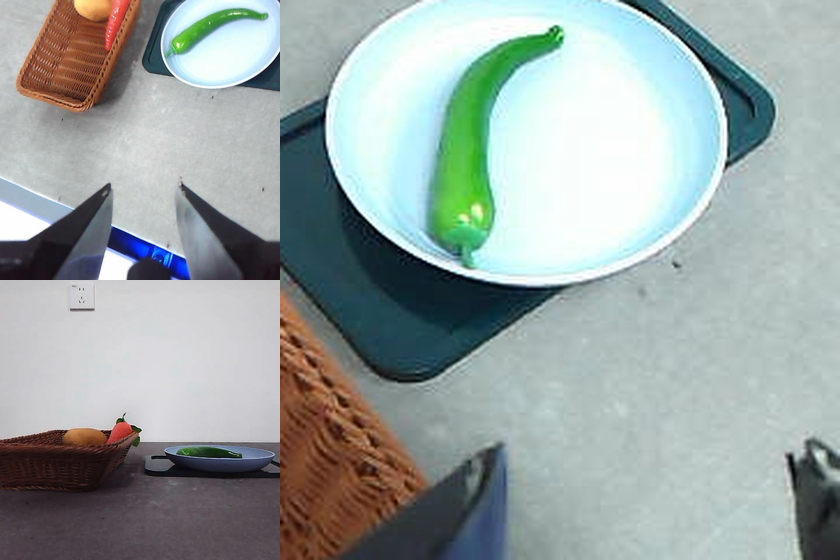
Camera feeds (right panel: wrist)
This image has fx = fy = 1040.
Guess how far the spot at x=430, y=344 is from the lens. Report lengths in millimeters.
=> 484 millimeters
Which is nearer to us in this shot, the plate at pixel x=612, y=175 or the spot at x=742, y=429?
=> the spot at x=742, y=429
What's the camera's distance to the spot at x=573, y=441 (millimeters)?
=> 466 millimeters
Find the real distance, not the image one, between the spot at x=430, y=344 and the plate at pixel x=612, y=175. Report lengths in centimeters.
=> 13.4 centimeters
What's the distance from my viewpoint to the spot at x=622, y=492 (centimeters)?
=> 45.4 centimeters
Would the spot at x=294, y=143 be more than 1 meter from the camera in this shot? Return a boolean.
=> false
